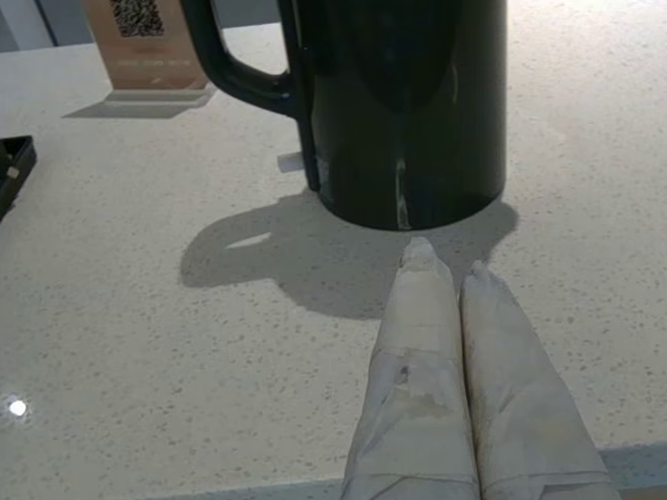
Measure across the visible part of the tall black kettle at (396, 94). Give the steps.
True size ≈ 17.1 cm
Opposite edges: (228, 94), (505, 94)
Size in pixels = 505 − 228 = 277 px
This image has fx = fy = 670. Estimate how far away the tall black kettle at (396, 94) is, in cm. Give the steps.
Depth = focal length × true size / size in pixels = 670 × 17.1 / 277 = 41.4 cm
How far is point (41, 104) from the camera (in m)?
0.627
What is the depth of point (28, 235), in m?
0.471
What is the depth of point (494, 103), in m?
0.413
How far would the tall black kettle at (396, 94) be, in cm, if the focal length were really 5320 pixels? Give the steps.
Depth = focal length × true size / size in pixels = 5320 × 17.1 / 277 = 328.4 cm
